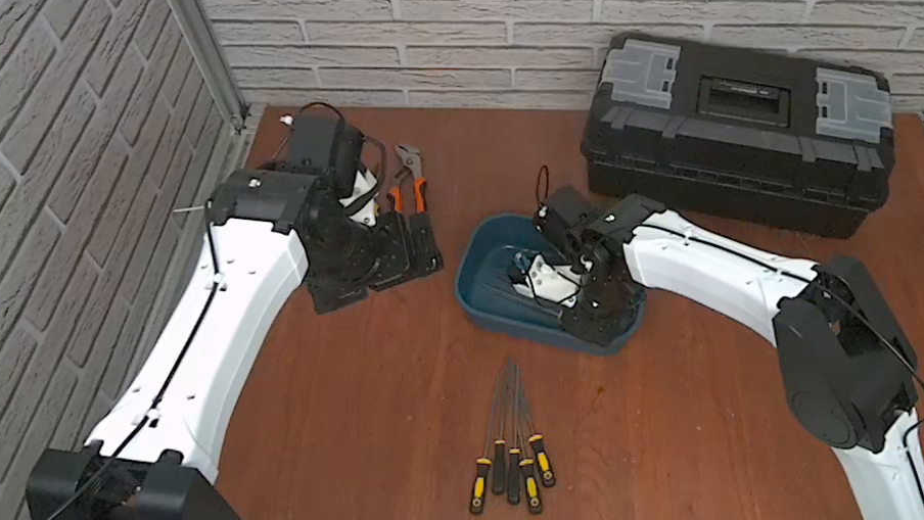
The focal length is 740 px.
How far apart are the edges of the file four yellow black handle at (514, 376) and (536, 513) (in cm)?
16.2
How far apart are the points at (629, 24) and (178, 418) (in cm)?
87.4
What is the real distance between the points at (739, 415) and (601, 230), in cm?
36.0
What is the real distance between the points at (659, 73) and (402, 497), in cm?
63.6
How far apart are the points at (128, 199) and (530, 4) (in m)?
0.62
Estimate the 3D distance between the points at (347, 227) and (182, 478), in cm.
28.3
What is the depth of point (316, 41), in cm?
116.7
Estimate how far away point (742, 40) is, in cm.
116.2
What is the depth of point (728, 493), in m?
0.85
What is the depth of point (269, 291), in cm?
51.8
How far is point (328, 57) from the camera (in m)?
1.19
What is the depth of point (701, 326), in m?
1.00
